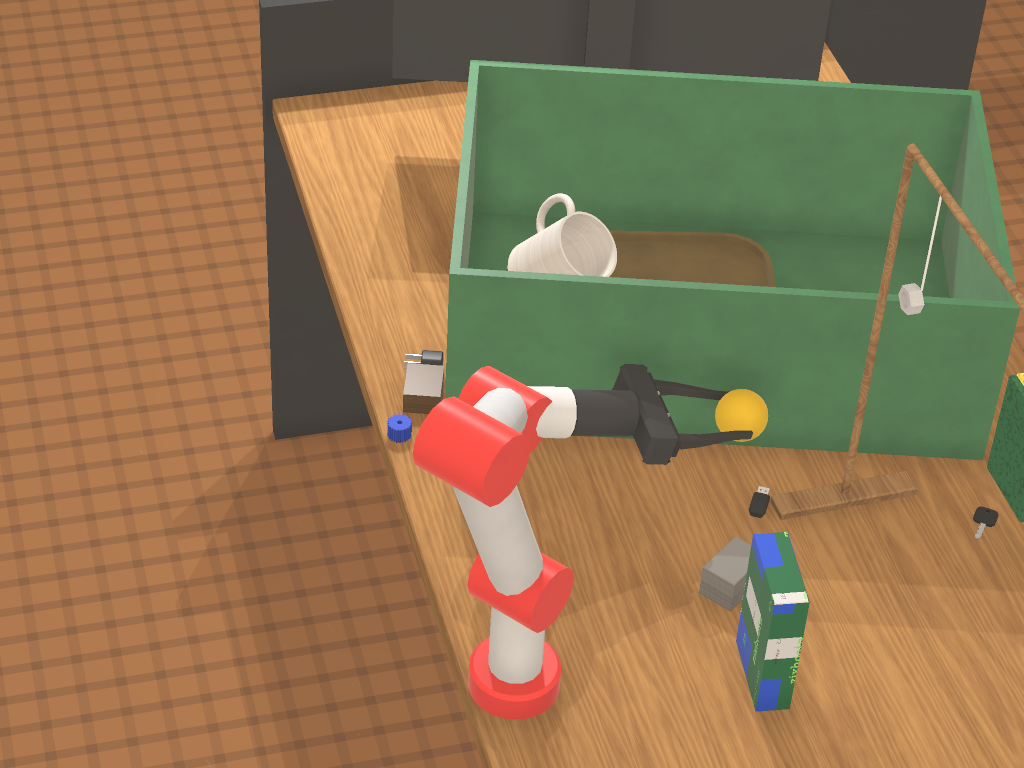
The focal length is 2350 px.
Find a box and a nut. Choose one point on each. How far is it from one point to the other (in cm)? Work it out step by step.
Box: pixel (772, 621), depth ≈ 223.8 cm
Nut: pixel (911, 299), depth ≈ 227.1 cm
Difference in the image plane ≈ 33.7 cm
Depth difference = 227.1 − 223.8 = 3.3 cm
Straight-line distance = √(difference in the image plane² + depth difference²) = √(33.7² + 3.3²) = 33.9 cm
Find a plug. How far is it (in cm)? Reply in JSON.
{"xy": [759, 502], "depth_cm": 253.5}
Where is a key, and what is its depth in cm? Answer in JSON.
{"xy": [984, 519], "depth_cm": 253.9}
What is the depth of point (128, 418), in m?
3.491
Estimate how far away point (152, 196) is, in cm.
389.4
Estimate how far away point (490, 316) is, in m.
2.505
